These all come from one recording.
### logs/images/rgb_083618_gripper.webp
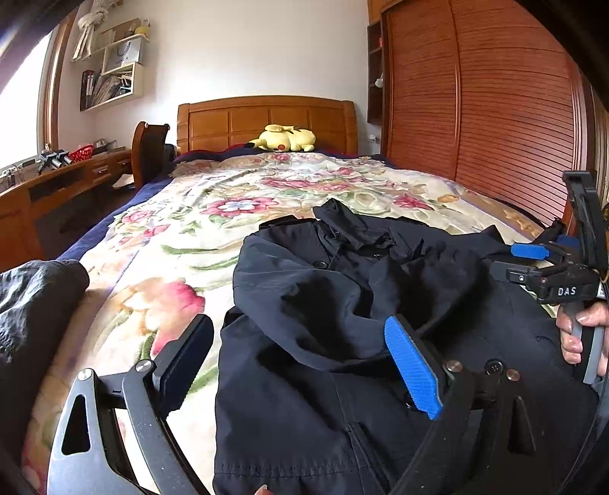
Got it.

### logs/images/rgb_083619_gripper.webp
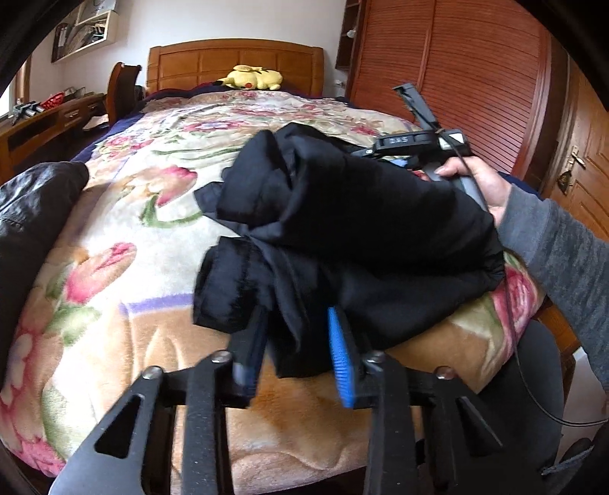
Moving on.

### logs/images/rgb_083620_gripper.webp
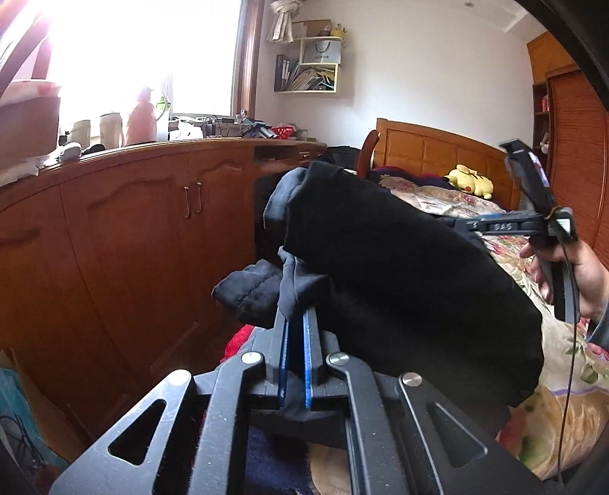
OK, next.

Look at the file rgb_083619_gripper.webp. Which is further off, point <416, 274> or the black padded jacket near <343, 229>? point <416, 274>
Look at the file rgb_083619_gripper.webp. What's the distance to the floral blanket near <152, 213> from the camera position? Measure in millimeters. about 245 mm
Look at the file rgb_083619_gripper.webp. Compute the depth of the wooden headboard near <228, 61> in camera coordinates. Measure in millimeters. about 1286 mm
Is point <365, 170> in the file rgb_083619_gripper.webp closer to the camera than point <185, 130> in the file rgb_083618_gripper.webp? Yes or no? yes
